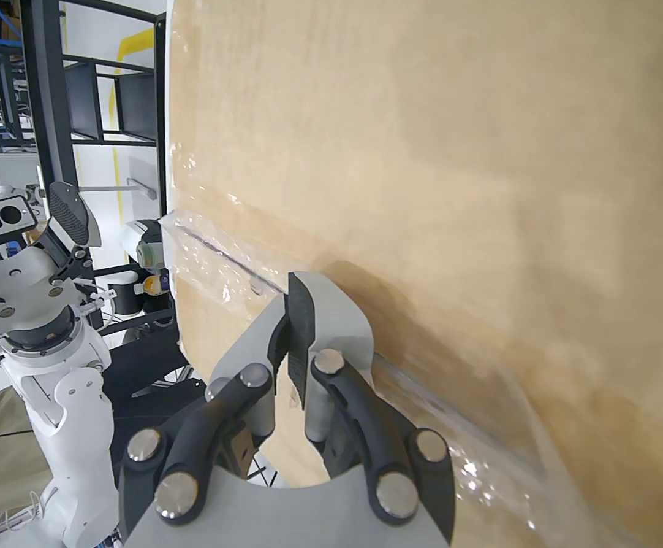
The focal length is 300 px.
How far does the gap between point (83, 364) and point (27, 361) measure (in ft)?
0.211

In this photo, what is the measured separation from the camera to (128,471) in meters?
0.060

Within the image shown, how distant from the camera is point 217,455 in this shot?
65mm

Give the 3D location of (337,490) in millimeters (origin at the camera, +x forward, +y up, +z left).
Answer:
(63, -47, -1)

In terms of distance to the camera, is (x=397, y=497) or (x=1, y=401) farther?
(x=1, y=401)

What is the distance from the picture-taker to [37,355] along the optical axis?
0.806 feet

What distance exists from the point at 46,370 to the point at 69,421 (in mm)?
87

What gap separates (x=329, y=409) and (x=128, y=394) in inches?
35.41

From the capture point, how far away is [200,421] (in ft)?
0.221

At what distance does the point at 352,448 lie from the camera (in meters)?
0.073

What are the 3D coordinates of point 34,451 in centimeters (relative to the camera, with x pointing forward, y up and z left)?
(52.9, -37.8, 62.5)

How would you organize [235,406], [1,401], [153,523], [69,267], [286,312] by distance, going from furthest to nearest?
1. [1,401]
2. [69,267]
3. [286,312]
4. [235,406]
5. [153,523]

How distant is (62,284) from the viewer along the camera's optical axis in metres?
0.231

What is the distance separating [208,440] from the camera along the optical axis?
64 millimetres

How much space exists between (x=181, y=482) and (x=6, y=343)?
327mm

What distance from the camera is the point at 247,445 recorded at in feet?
0.259

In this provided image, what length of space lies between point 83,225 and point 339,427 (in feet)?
0.810

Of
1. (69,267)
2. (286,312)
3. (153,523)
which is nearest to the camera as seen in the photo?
(153,523)

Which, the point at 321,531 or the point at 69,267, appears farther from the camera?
the point at 69,267

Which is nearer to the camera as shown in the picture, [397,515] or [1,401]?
[397,515]

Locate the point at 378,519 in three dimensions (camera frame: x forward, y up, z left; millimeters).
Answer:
(59, -50, -9)

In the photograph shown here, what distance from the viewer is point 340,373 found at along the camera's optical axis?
0.079 meters

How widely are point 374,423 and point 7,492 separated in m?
0.835
